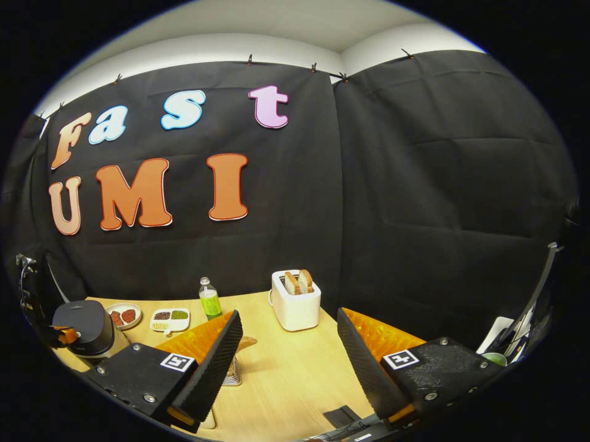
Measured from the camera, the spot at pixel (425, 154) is 56.8 cm away.
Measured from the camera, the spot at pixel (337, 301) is 99.3 cm away.
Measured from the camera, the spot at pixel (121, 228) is 56.5 cm away.
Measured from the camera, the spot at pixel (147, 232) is 62.1 cm away.
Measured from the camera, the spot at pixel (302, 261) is 90.5 cm away.
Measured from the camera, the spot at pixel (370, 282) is 79.4 cm away.
